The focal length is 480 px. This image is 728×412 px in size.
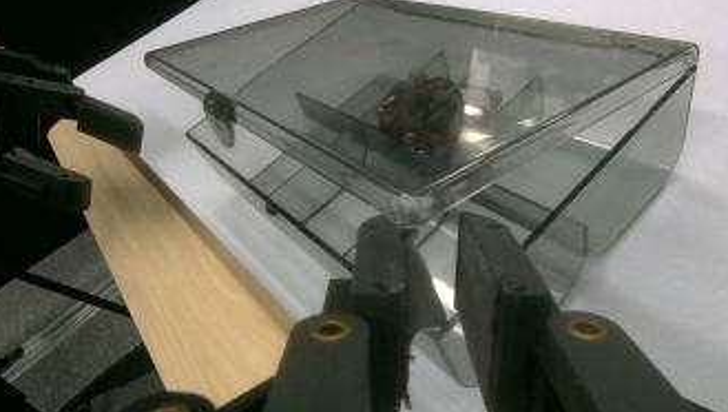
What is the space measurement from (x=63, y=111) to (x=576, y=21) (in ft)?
1.023

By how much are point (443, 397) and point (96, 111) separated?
27.0 cm

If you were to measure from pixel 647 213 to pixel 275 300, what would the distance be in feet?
0.502

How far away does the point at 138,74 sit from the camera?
461 millimetres

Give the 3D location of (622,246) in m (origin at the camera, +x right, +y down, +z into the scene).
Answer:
(0.092, 0.015, 0.166)

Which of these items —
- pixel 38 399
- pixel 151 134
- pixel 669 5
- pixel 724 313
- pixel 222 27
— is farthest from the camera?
pixel 38 399

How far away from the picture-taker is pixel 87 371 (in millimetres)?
1179

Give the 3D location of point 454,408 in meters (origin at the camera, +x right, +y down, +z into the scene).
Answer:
(0.029, 0.065, 0.150)

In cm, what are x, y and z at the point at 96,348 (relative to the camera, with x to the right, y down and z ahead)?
(-67.2, 36.0, 121.7)

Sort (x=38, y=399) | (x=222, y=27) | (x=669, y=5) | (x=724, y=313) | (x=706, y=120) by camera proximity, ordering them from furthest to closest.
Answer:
1. (x=38, y=399)
2. (x=222, y=27)
3. (x=669, y=5)
4. (x=706, y=120)
5. (x=724, y=313)

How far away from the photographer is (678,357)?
0.136 m

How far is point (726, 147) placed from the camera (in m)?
0.179

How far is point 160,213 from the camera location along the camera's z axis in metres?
0.328

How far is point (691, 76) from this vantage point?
5.85 inches

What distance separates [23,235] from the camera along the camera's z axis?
1.394 metres

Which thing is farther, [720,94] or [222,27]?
[222,27]

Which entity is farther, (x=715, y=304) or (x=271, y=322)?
(x=271, y=322)

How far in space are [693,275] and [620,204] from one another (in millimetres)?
32

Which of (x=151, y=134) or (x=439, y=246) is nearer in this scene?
(x=439, y=246)

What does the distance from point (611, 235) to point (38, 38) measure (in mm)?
1020

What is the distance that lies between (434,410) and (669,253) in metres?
0.096

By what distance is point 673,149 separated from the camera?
0.551 feet

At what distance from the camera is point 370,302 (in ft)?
0.248
